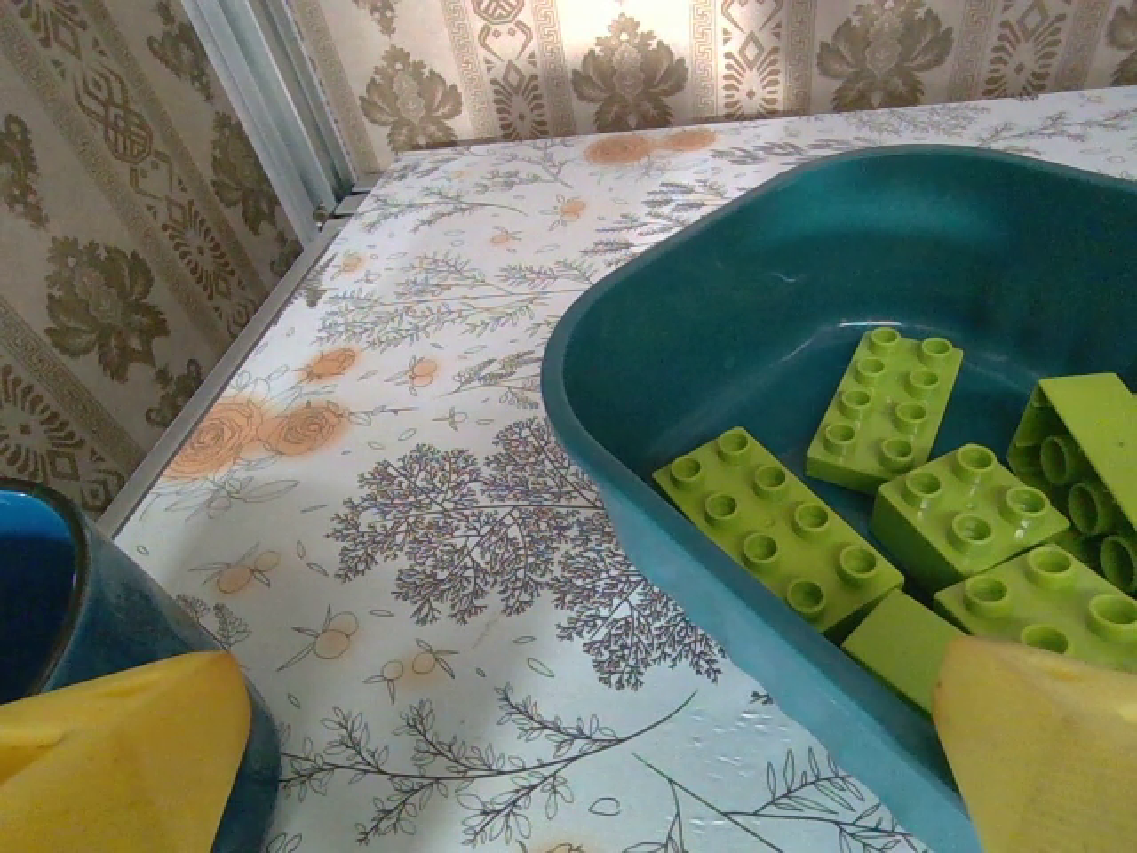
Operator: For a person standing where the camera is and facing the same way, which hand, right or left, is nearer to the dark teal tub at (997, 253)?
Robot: Right.
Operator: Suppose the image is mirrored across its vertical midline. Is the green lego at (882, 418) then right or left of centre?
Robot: Left.
